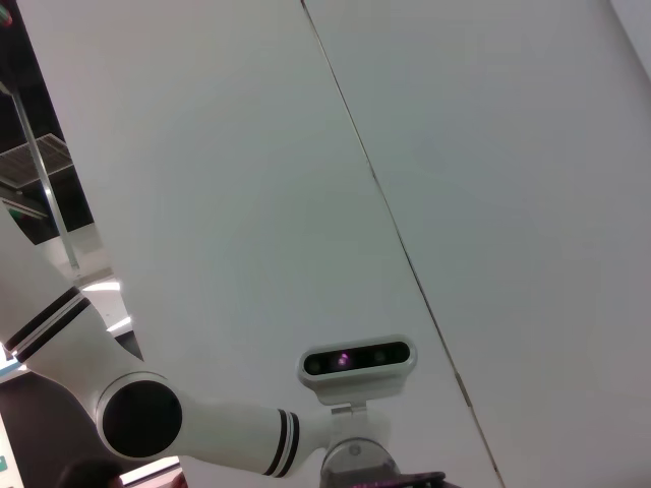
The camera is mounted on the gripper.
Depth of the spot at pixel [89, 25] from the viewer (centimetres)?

94.5

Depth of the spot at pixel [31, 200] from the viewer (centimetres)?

386.8

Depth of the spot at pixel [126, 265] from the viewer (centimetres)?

91.0

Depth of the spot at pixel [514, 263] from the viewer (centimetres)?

87.5

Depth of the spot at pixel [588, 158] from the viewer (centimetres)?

87.6

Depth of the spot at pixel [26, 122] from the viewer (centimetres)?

333.9

